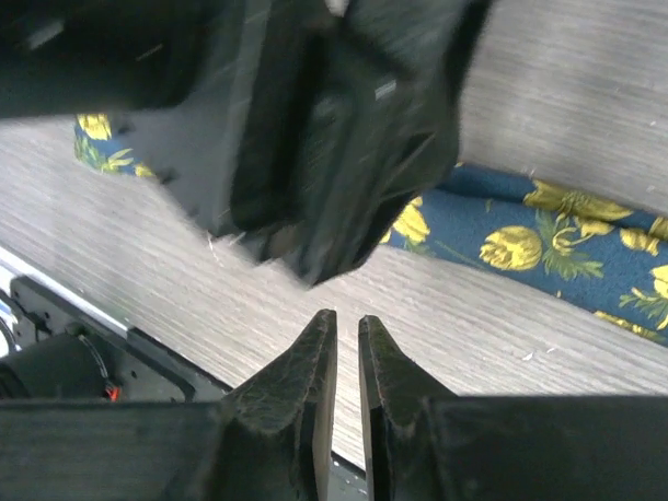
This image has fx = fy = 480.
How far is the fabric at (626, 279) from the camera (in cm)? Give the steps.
Physical span ≈ 4.4 cm
Edge pixels: (609, 320), (654, 216)
Apparent span = √((654 - 609)² + (320 - 216)²) = 113 px
Depth = focal length · physical span / apparent span = 480 · 4.4 / 113 = 18.7 cm
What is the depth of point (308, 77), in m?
0.083
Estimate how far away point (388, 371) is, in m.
0.095
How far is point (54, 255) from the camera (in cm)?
37.0
